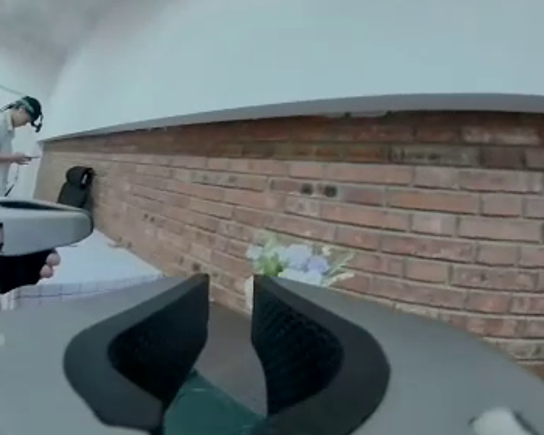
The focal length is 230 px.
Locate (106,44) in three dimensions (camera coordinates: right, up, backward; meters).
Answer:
(-1.451, 1.490, -1.368)

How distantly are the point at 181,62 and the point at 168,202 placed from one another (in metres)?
0.653

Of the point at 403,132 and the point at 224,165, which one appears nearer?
the point at 403,132

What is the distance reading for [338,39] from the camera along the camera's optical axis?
1.736ft

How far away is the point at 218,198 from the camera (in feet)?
2.876

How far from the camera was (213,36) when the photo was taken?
2.450 ft

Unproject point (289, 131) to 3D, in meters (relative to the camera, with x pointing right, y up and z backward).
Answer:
(0.065, 0.283, -0.745)

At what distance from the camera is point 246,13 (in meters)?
0.672

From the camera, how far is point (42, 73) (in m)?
2.420

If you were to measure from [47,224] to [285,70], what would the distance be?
68.6cm

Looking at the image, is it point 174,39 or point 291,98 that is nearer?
point 291,98

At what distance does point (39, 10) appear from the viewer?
1.635 metres

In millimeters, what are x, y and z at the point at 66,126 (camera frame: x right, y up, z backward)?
(-2058, 823, -1669)

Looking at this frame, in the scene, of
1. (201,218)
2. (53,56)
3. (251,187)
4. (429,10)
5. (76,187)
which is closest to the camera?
(429,10)

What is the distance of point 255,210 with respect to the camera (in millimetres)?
800

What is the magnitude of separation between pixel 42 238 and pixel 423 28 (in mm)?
801

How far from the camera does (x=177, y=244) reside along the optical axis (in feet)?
3.175

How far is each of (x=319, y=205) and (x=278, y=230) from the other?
0.495 ft

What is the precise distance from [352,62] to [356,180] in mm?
321

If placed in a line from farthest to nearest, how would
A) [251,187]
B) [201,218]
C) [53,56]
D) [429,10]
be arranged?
[53,56] → [201,218] → [251,187] → [429,10]

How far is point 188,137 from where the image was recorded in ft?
3.188

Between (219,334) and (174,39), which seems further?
(174,39)

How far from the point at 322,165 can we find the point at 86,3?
3801 millimetres
